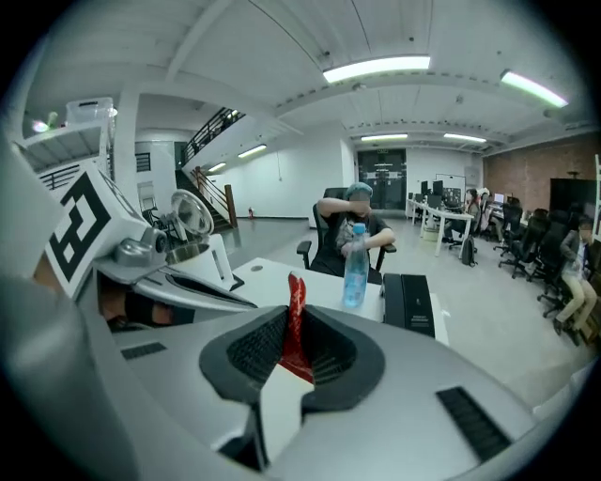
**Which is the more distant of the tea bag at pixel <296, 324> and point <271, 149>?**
point <271, 149>

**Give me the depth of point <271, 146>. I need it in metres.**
3.91

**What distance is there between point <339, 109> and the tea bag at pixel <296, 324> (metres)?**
3.72

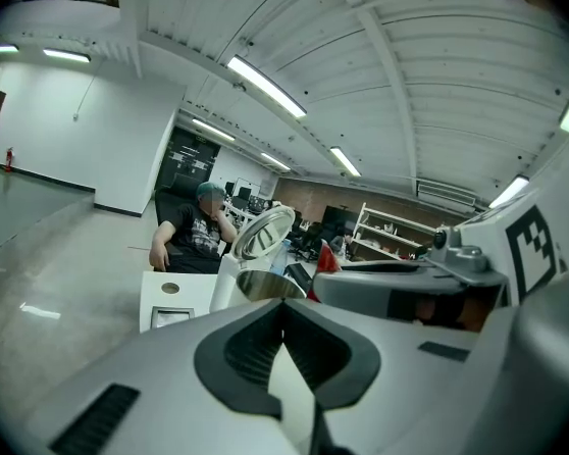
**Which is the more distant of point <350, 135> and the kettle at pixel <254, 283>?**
point <350, 135>

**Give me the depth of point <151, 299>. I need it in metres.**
0.33

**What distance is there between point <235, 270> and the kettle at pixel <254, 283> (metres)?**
0.05

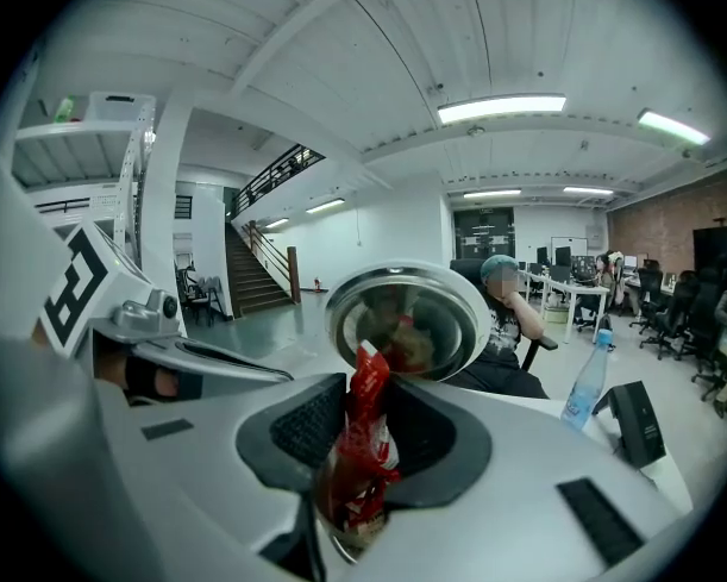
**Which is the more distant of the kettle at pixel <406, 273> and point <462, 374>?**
point <462, 374>

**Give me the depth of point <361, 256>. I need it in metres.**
4.25

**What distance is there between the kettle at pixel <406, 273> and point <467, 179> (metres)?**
4.55

